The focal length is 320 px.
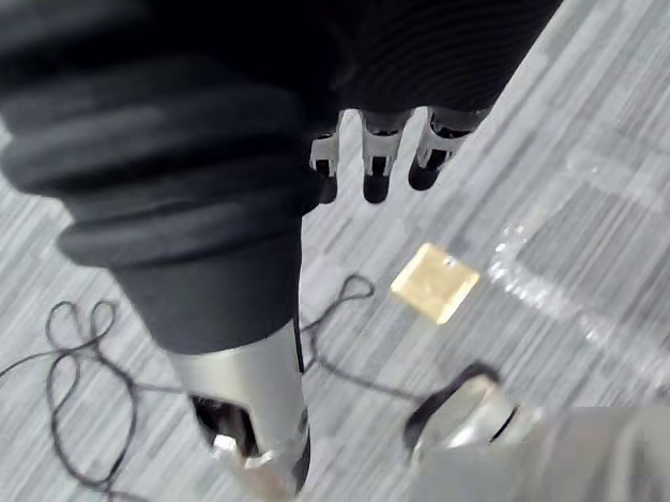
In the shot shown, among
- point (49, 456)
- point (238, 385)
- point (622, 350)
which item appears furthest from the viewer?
point (49, 456)

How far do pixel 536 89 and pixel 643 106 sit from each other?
0.554 feet

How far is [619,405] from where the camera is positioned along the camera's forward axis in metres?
0.453

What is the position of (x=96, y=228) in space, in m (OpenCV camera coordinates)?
(-0.033, -0.003, 0.044)

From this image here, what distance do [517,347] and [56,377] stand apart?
954 millimetres

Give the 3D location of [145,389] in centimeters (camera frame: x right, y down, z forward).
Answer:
(-38.7, 28.2, 63.8)

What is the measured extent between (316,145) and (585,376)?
22.28 inches

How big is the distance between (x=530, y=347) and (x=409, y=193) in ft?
1.067

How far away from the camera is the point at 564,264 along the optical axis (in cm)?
51.7

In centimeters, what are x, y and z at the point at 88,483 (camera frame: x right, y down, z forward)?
(-49.3, 46.5, 60.6)

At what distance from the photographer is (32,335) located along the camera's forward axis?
0.765 metres

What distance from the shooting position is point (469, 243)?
1.852ft

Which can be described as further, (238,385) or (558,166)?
(558,166)

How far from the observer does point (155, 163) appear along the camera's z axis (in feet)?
0.129

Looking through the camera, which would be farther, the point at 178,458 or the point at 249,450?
the point at 178,458

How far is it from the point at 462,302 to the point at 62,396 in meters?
0.866

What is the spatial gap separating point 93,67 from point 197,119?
0.011 m

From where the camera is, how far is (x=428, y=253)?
1.907 feet

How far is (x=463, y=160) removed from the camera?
23.49 inches

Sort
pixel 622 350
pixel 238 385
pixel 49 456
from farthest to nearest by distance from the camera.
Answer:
pixel 49 456, pixel 622 350, pixel 238 385

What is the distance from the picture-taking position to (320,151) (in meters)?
0.123

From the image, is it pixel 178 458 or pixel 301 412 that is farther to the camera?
pixel 178 458

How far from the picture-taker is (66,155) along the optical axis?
0.124 ft
